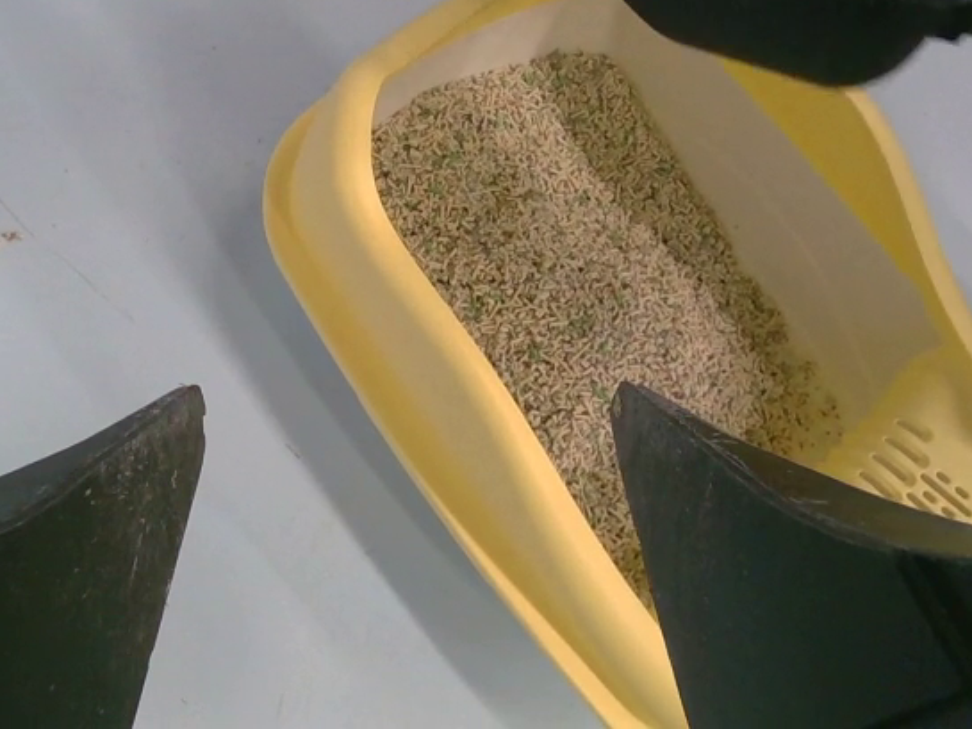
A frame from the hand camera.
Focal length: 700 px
Give the lateral move that would center the gripper on the black slotted scoop @ (812, 6). Tell me briefly. Close to 10.6 centimetres to the right.
left/right distance from the fingertips to the yellow litter box @ (799, 168)
Tell me briefly. Around 21.5 centimetres to the right.
Measured only along the gripper's pointing direction, how far away from the fingertips is the yellow litter box @ (799, 168)? Tell me briefly. Looks like 21.9 centimetres.
